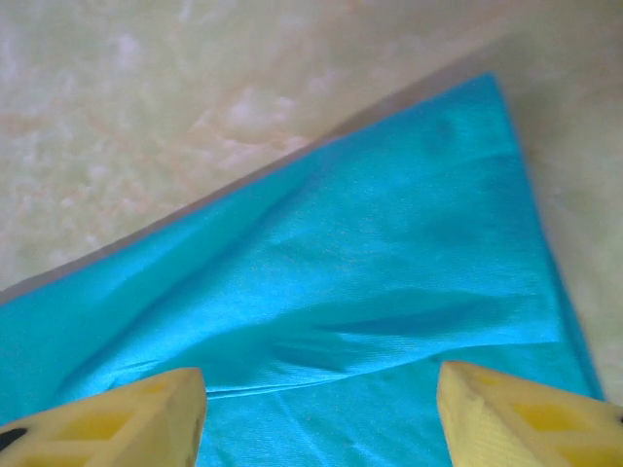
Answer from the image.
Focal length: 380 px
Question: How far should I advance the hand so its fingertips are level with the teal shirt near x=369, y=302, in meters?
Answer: 0.084 meters.

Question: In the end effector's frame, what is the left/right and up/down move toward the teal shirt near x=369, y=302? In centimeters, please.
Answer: Right: 2.5 centimeters, down: 3.5 centimeters.

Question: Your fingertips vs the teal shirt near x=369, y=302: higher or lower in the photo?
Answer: Lower.

